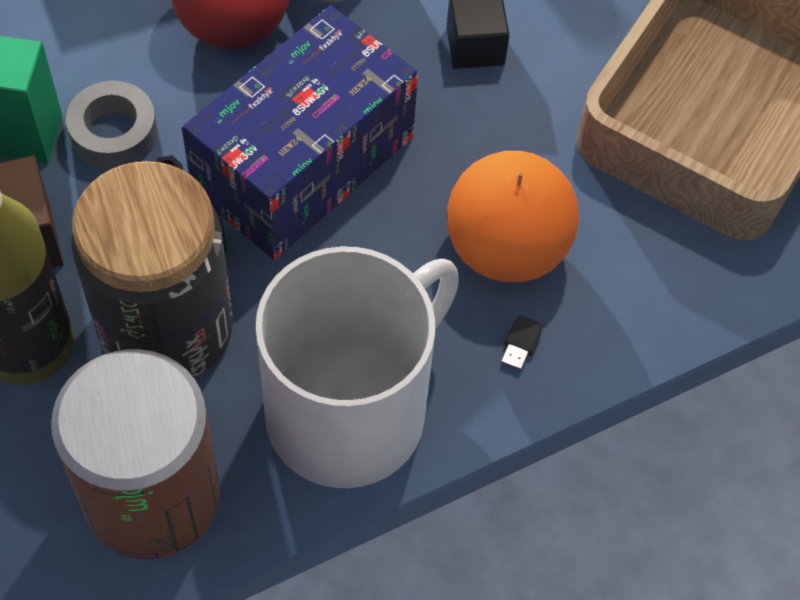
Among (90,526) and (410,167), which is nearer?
(90,526)

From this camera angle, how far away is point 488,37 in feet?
3.114

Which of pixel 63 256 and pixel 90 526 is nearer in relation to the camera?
pixel 90 526

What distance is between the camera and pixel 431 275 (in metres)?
0.796

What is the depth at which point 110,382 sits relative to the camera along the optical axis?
0.743 m

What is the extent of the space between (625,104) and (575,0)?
0.089 metres

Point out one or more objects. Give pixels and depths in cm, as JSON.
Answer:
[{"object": "plug", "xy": [521, 342], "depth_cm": 87.7}]

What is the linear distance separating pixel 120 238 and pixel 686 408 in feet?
2.988

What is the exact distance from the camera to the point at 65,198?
92.0cm

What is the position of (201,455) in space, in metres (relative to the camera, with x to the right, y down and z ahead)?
(-0.097, 0.076, 0.747)

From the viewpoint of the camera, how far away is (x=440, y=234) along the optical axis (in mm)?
917

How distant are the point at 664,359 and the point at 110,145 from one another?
1.152 ft

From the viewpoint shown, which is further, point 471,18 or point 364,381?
point 471,18

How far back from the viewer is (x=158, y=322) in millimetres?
792

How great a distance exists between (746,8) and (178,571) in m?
0.507

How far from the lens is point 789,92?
3.191ft

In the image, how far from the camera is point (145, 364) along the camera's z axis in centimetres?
74.8

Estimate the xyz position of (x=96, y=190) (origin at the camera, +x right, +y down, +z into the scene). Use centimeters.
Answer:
(-15.5, -5.6, 78.1)
